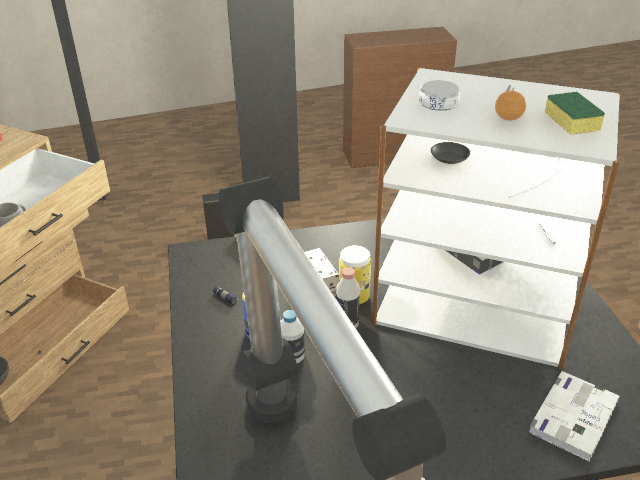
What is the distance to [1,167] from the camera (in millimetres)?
2412

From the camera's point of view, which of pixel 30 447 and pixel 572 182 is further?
pixel 30 447

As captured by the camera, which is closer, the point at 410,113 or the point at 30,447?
the point at 410,113

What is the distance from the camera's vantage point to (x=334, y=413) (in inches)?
59.65

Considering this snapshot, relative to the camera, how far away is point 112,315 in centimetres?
280.4

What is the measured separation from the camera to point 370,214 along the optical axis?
3485 mm

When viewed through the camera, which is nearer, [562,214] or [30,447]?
[562,214]

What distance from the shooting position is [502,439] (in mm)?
1456

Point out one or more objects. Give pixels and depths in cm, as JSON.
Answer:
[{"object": "book", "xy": [574, 415], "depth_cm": 147.7}, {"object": "can", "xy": [439, 95], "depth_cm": 145.6}]

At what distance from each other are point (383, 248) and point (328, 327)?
3.254 ft

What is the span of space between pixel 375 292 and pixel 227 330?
37.6cm

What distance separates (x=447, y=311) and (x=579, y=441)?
456 mm

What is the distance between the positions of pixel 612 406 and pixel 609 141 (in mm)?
564

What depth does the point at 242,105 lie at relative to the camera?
3.230 metres

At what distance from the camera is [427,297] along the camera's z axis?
1803 mm

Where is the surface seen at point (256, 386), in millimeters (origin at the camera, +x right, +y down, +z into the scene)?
(-128, 296, 1422)

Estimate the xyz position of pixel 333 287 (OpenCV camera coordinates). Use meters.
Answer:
(0.035, 0.122, 1.804)

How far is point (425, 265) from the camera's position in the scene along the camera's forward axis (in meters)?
1.696
